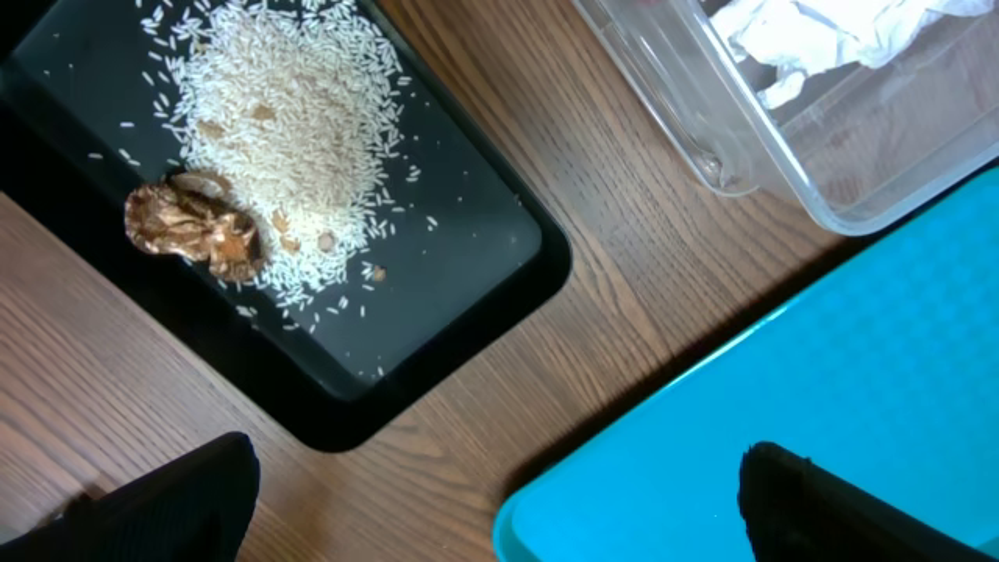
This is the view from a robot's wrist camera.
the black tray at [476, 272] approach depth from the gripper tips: 20 cm
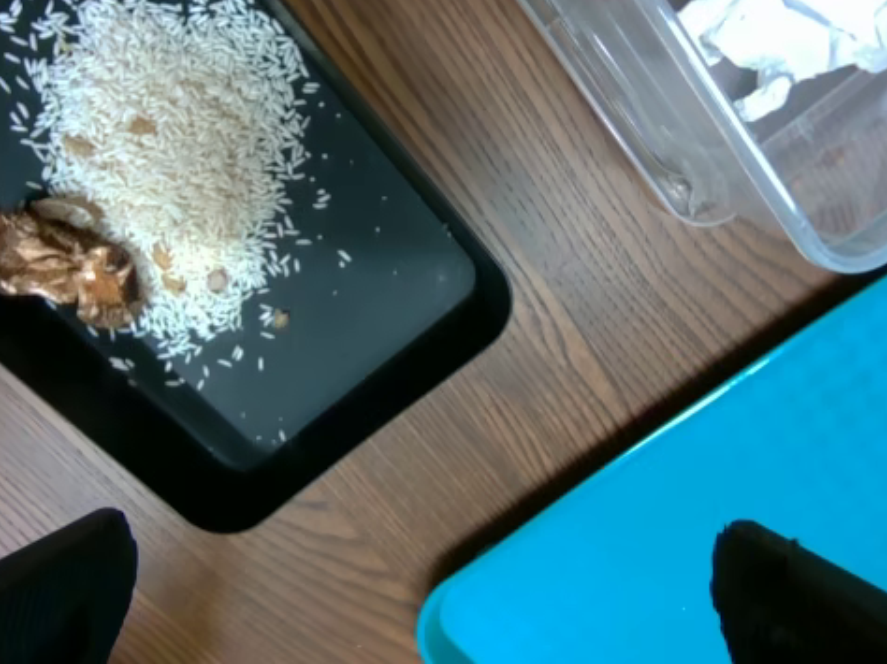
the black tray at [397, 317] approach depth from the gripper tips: 20 cm
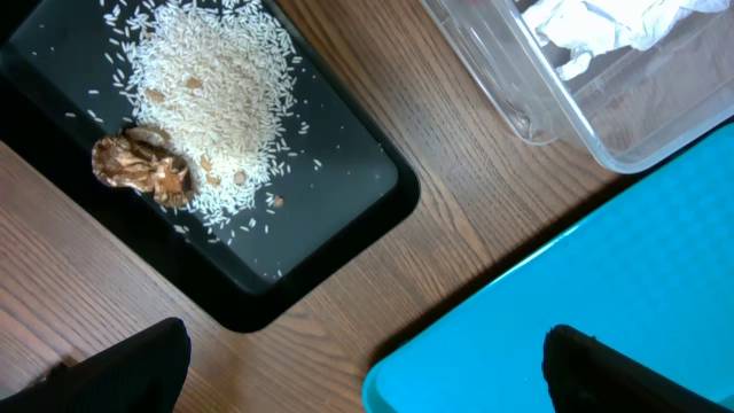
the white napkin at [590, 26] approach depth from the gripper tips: 18 cm
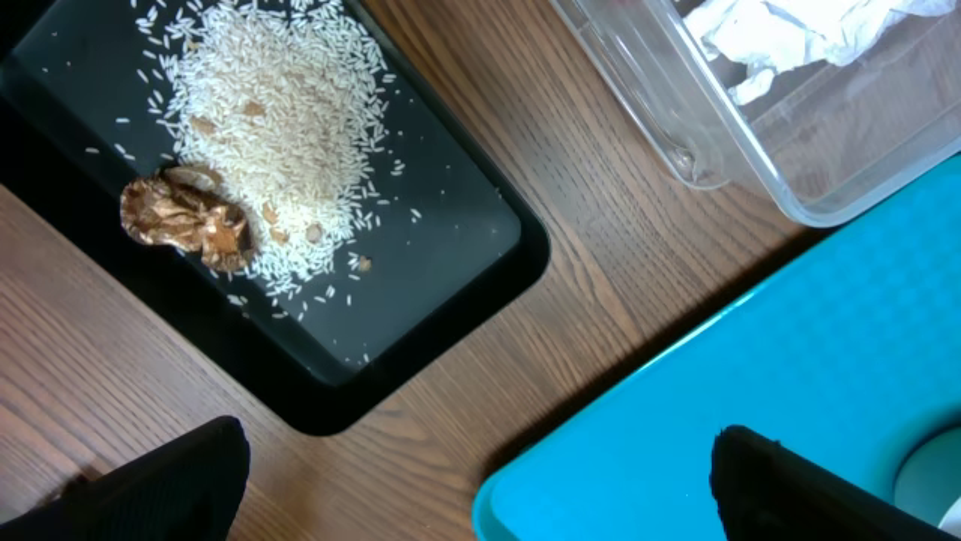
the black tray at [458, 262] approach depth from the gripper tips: 20 cm
